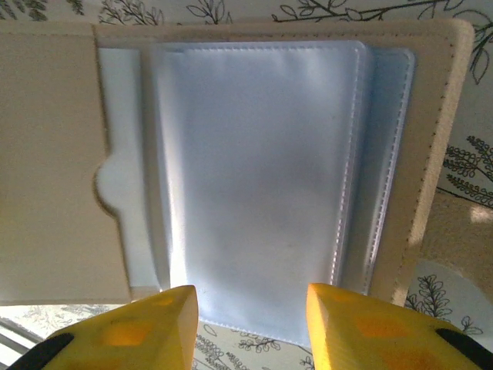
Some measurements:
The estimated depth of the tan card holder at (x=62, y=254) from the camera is 115 millimetres.
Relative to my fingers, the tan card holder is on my left.
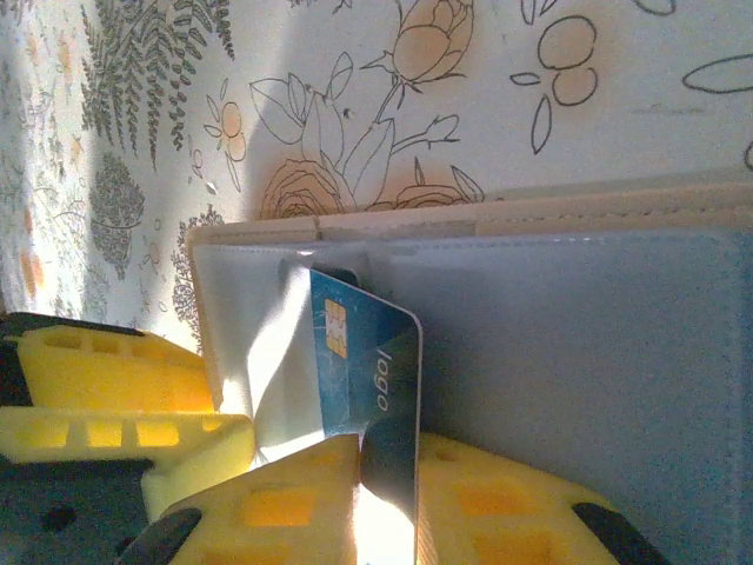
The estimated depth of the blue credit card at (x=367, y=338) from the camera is 84 millimetres.
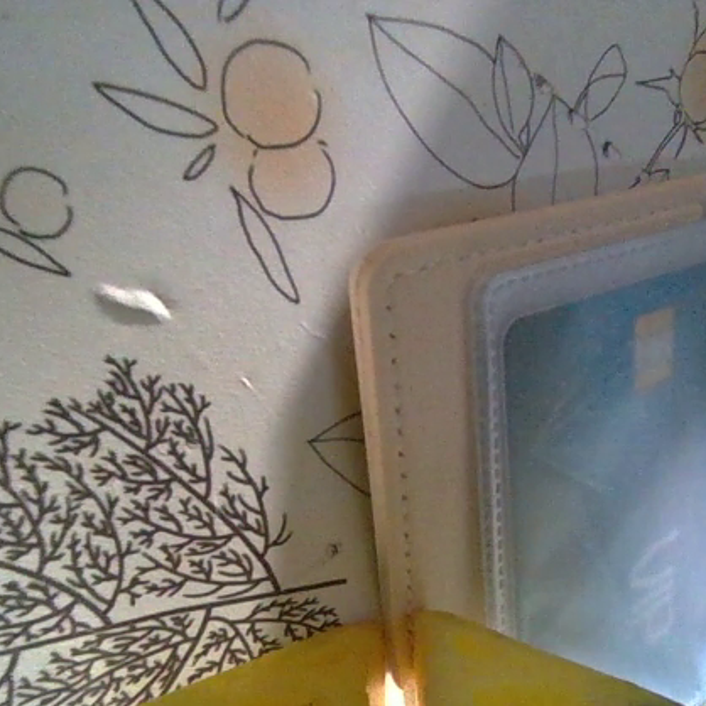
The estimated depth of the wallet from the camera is 96 millimetres.
